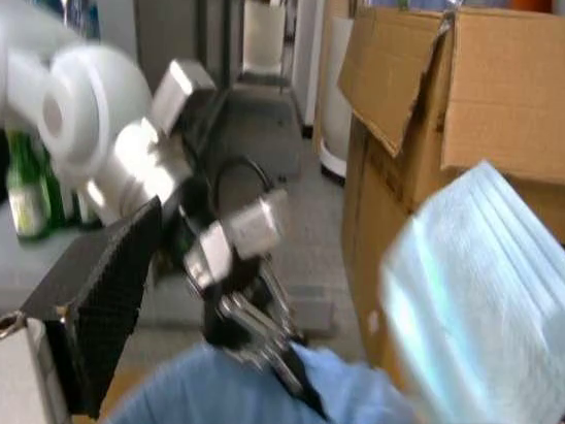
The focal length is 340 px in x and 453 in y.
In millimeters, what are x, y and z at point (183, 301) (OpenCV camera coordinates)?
(-222, 149, 723)

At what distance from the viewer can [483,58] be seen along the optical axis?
1.564 feet

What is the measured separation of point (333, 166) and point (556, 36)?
0.93 meters

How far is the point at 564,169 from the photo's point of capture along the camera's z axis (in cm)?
48.7

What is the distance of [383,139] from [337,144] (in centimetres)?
78.4

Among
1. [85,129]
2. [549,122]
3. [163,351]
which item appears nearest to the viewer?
[85,129]

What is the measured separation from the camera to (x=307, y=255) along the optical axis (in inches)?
41.69

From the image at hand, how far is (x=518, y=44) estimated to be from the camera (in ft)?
1.56

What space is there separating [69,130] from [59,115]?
0.01 m

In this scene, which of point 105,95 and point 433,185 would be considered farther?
point 433,185

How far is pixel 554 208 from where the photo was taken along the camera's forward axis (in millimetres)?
570

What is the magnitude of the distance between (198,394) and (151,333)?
55.5 centimetres

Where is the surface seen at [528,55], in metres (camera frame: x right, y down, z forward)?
(0.349, -0.167, 0.477)

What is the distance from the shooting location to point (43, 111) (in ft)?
0.88

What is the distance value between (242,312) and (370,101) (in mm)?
533

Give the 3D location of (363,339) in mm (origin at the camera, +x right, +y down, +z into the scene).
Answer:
(192, 229, 802)

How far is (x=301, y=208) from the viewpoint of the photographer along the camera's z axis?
1.27 meters

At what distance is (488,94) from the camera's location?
48.0cm

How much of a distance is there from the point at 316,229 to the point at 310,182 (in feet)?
1.02

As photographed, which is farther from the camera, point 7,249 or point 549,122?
point 7,249

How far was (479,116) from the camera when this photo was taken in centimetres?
48.2

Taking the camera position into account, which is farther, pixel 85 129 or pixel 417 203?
pixel 417 203

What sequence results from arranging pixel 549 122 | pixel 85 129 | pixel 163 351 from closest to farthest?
pixel 85 129
pixel 549 122
pixel 163 351
